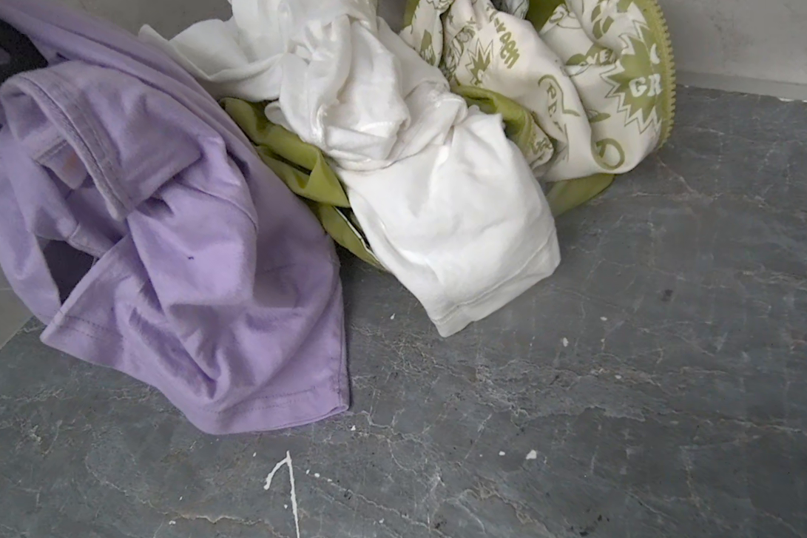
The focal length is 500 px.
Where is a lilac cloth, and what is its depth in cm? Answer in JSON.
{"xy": [128, 171], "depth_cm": 23.8}
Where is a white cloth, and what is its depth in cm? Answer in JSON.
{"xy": [443, 189], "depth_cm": 27.6}
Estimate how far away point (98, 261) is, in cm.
26.8
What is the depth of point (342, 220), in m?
0.303
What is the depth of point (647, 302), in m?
0.291
